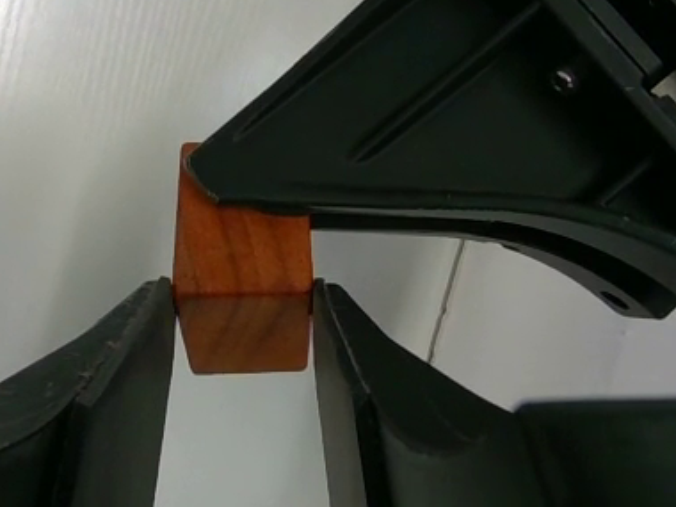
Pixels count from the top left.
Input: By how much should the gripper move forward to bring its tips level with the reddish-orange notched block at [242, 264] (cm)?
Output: 0.5 cm
